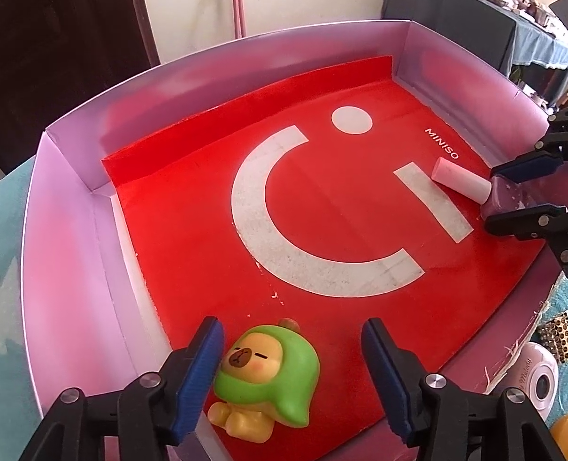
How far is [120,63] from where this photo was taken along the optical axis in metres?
0.615

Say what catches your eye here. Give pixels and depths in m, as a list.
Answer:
- shallow pink cardboard tray (68,213): 0.133 m

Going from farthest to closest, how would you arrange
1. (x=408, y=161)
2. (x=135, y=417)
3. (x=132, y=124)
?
(x=408, y=161) > (x=132, y=124) > (x=135, y=417)

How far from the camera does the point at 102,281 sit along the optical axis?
0.140m

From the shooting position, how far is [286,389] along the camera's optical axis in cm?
8.5

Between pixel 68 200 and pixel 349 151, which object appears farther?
pixel 349 151

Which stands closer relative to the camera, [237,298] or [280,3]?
[237,298]

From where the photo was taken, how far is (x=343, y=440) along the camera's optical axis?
10.0cm

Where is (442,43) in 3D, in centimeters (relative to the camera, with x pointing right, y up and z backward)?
(13.5, 16.6, -18.5)

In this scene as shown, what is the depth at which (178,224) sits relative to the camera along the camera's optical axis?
0.537ft

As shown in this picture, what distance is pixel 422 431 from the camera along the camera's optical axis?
0.179 feet

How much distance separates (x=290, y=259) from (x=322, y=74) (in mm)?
149

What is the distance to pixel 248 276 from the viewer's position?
0.147 m

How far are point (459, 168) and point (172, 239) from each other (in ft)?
0.604

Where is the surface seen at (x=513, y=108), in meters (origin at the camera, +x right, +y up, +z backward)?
(0.177, 0.099, -0.158)

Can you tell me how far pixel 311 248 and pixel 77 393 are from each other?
127mm

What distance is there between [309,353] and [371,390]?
0.143 ft

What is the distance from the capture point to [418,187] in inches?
6.91
